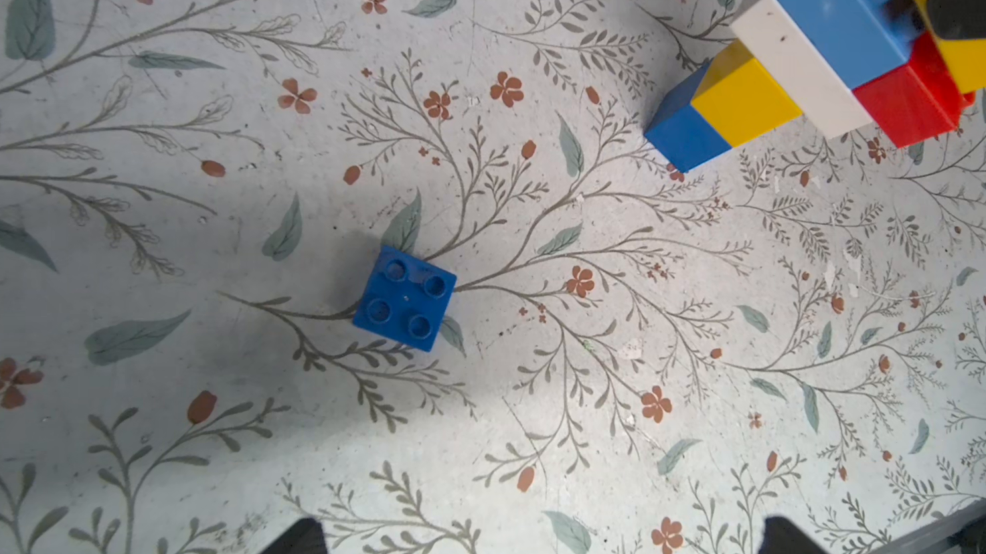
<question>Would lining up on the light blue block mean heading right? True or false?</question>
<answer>true</answer>
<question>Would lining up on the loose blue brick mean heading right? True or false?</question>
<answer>false</answer>
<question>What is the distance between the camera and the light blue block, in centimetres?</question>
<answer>15.9 cm</answer>
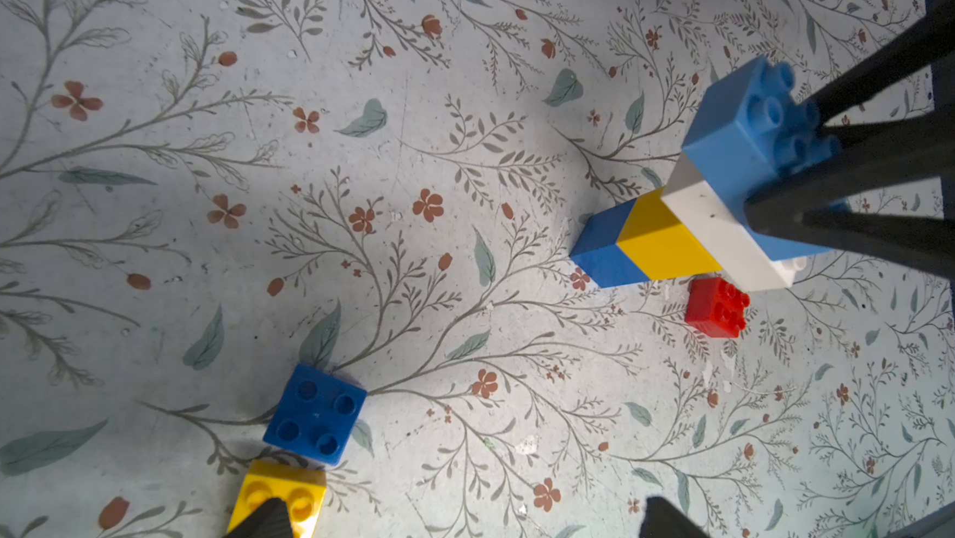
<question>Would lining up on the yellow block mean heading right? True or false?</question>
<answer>true</answer>
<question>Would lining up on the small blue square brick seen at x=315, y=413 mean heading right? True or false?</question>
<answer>false</answer>
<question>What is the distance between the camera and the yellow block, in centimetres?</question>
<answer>16.8 cm</answer>
